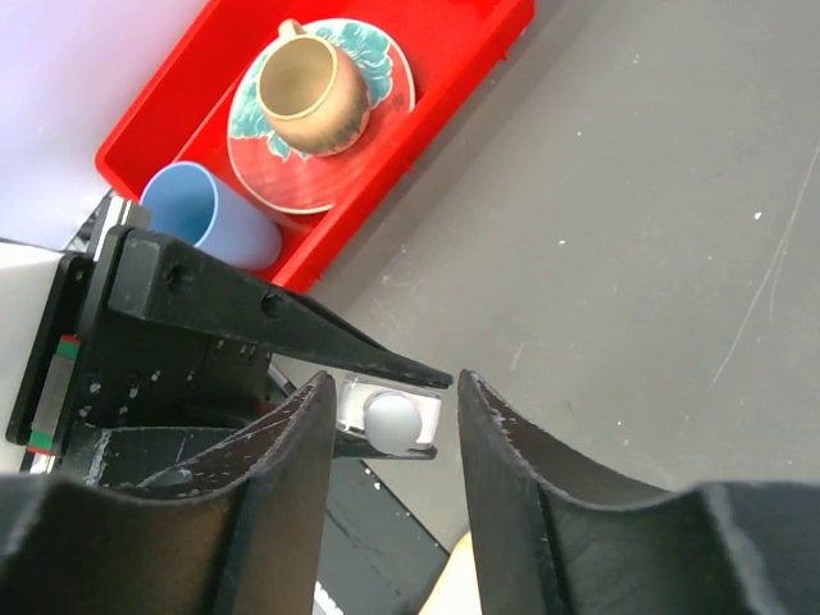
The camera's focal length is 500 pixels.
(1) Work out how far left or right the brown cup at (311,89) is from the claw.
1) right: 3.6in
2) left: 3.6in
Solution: 2) left: 3.6in
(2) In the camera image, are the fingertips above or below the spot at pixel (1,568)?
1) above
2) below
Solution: 1) above
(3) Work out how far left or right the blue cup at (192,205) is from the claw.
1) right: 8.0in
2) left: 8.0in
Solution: 2) left: 8.0in
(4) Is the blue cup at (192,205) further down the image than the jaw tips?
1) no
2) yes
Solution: 1) no
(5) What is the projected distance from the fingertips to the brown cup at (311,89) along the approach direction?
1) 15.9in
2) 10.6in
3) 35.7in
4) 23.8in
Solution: 1) 15.9in
